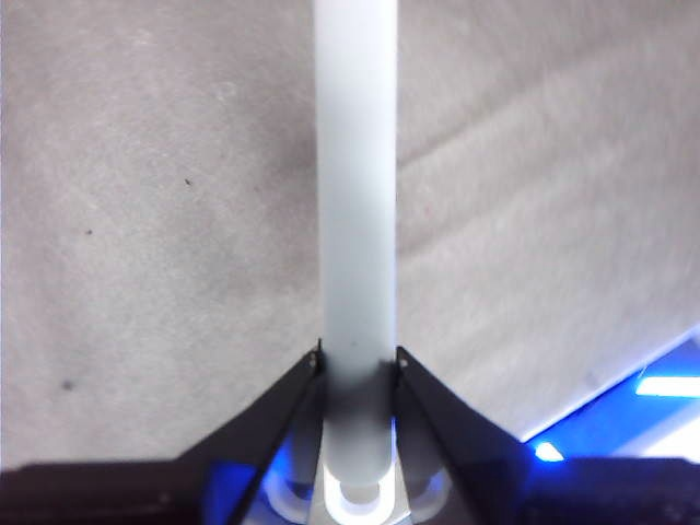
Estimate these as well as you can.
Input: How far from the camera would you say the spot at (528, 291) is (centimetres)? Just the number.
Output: 30.3
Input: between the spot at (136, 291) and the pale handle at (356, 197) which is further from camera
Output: spot at (136, 291)
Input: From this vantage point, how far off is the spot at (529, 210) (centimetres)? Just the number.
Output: 31.0
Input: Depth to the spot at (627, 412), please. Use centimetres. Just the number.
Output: 29.3
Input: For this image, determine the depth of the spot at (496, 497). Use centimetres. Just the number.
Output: 6.1
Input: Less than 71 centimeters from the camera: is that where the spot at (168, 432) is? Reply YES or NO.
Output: YES
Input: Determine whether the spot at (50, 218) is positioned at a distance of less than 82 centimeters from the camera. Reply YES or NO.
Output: YES
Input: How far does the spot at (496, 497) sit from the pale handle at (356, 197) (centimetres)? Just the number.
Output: 6.6
